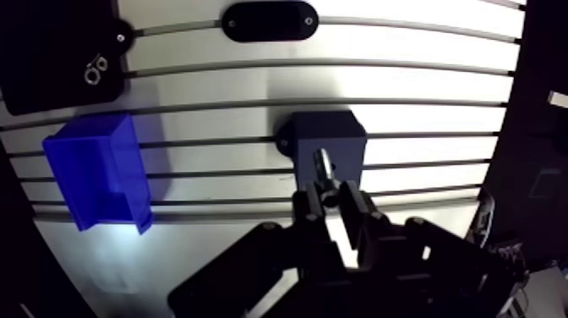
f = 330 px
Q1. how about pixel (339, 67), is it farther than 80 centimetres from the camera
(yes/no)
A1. No

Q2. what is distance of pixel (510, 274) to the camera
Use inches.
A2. 3.5 inches

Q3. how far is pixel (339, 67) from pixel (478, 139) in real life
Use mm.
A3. 255 millimetres

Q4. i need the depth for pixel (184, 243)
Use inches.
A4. 19.6 inches

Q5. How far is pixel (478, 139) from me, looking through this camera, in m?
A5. 0.421 metres

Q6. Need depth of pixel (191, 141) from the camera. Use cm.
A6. 41.8 centimetres

